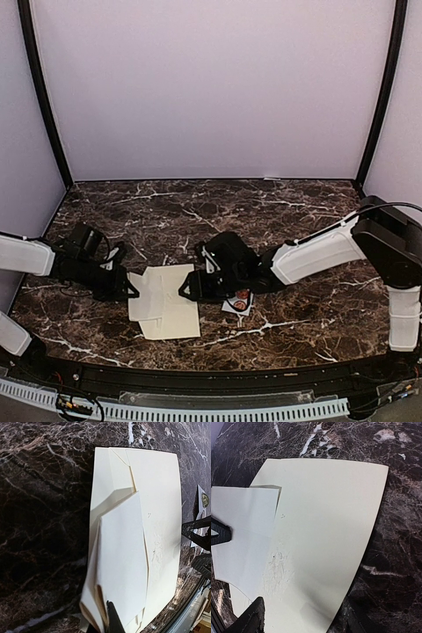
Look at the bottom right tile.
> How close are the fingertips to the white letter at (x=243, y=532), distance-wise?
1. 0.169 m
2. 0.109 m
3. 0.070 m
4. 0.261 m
2
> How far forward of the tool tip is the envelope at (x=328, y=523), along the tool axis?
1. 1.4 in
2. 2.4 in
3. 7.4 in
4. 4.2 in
1
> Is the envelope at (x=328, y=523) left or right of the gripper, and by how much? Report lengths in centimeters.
Right by 1.8 cm.
